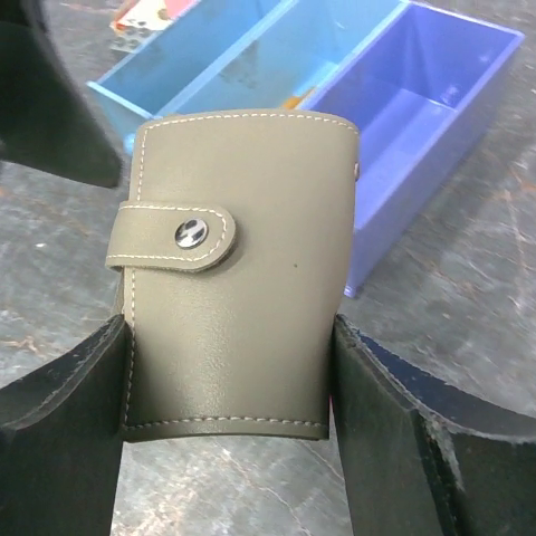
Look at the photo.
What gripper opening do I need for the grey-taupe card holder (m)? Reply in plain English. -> Something like 0.063 m.
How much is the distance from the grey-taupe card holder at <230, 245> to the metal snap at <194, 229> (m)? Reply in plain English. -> That's roughly 0.012 m.
